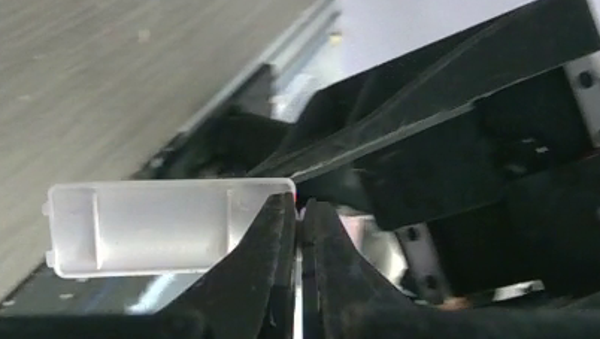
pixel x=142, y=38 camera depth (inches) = 17.2
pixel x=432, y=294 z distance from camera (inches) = 9.8
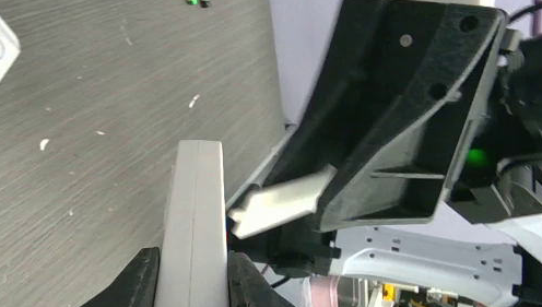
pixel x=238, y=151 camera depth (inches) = 26.6
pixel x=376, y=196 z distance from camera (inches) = 9.0
